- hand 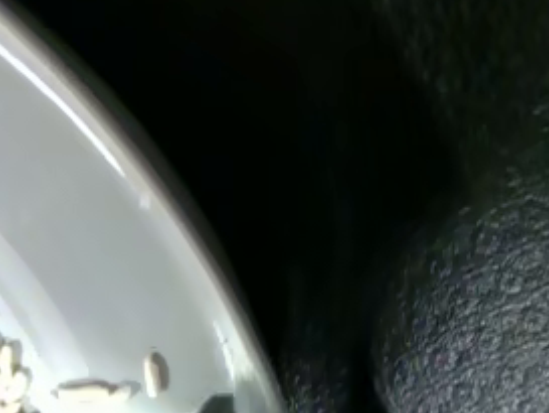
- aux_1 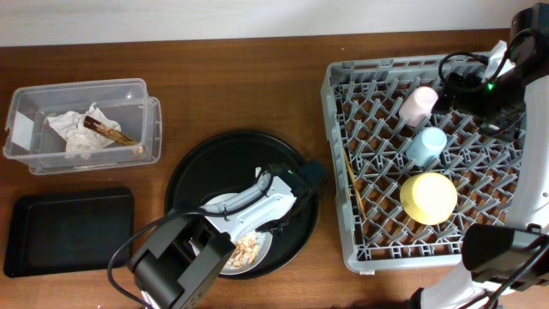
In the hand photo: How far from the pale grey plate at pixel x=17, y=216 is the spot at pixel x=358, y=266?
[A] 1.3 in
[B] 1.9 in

B

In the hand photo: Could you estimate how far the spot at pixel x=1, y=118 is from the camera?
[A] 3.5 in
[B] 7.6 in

A

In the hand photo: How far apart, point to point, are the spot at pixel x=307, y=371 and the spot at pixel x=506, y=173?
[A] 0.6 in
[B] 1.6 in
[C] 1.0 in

B

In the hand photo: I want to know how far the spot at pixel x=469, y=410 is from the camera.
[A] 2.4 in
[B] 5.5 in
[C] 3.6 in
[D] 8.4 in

C

